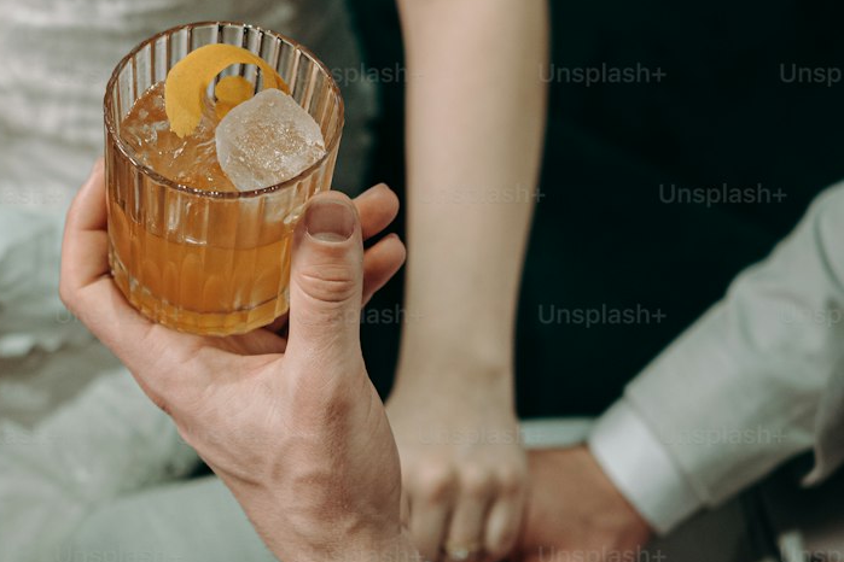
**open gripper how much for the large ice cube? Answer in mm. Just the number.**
38

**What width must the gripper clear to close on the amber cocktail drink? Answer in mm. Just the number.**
82

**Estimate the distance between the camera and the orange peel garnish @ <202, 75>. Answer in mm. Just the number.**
765

